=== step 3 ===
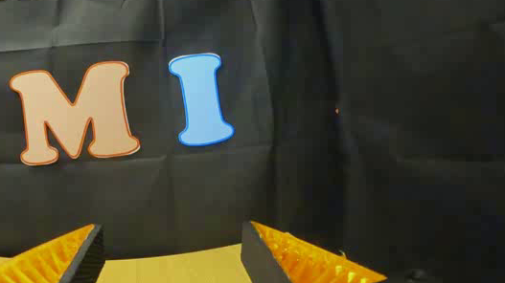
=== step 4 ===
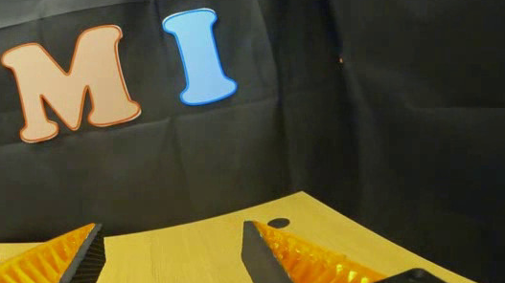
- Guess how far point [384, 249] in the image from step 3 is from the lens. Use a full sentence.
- The estimated depth of point [384, 249] in the image from step 3 from the camera is 903 millimeters.
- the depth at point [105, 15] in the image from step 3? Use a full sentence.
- Point [105, 15] in the image from step 3 has a depth from the camera of 766 millimeters.
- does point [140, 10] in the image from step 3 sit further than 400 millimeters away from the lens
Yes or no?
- Yes.
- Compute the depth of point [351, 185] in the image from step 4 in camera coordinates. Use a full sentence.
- The picture puts point [351, 185] in the image from step 4 at a depth of 1060 millimeters.
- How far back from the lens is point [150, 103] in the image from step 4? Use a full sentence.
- Point [150, 103] in the image from step 4 appears at a camera distance of 787 millimeters.
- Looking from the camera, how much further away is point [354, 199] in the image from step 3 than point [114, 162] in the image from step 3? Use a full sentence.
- The camera's distance to point [354, 199] in the image from step 3 is greater than its distance to point [114, 162] in the image from step 3 by 237 millimeters.
